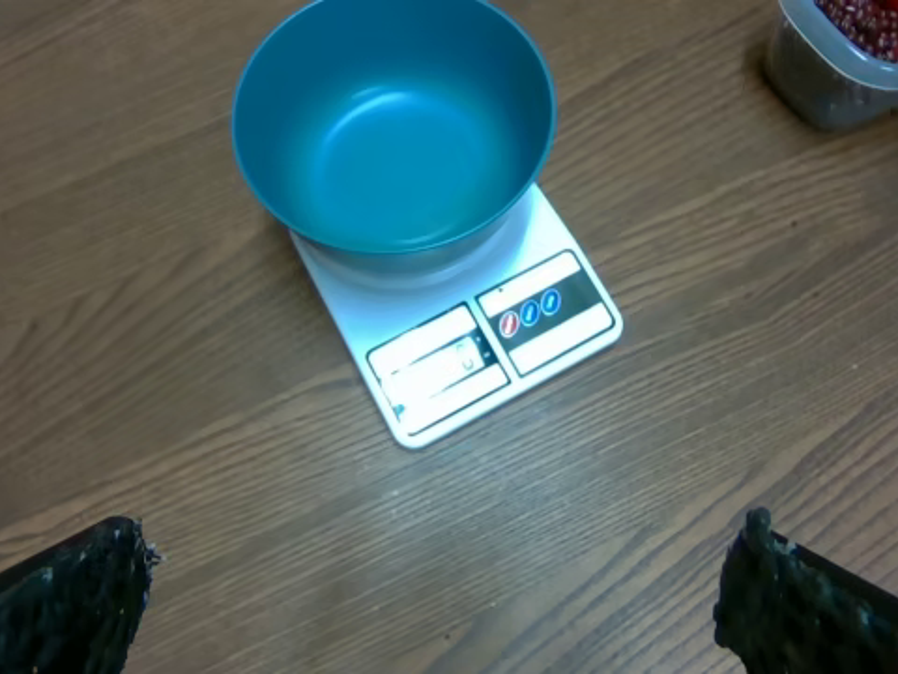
Side offset from my fingertips to the scale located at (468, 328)? Use cm. Leave out the unit. Positive means right. +1.4
Say the depth of the scale. Use cm. Leave out the unit. 36.1
